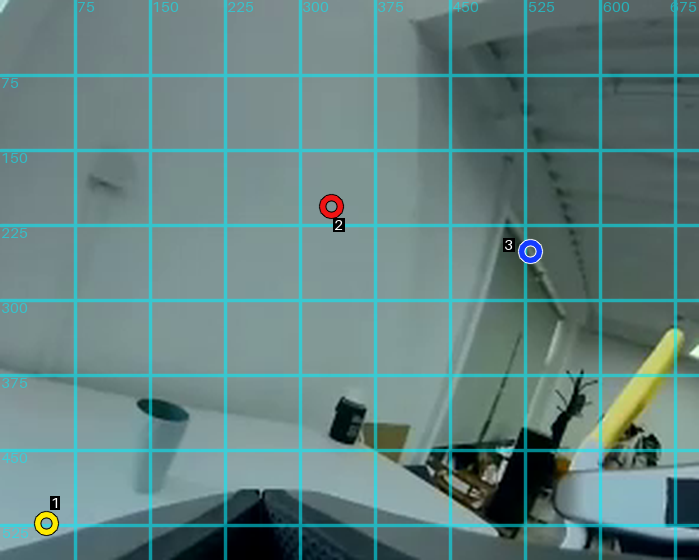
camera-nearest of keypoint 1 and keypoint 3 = keypoint 1
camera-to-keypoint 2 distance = 1.135 m
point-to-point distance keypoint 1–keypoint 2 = 1.058 m
